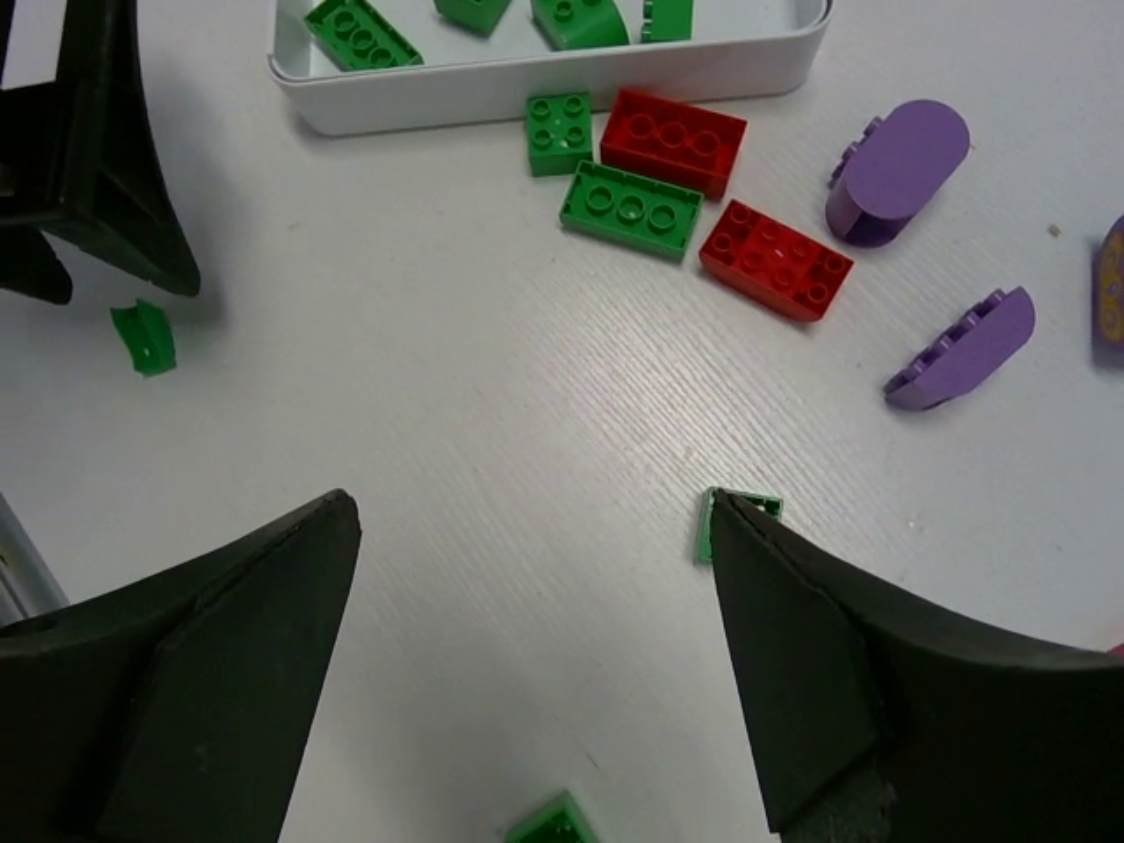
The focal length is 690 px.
Query: Check whether the green brick at (x=619, y=206) measures more than 50mm from side to side. (yes/no)
Result: No.
Query: Compute the depth of the green brick at (x=619, y=206) in camera coordinates. [mm]
Result: ~332mm.
Query: How far is the tray at (x=750, y=48) located from the purple brick at (x=996, y=325) (mm)?
Result: ~164mm.
Query: What's the end-to-end length of the green brick at (x=619, y=206) (mm)?
Result: ~64mm.
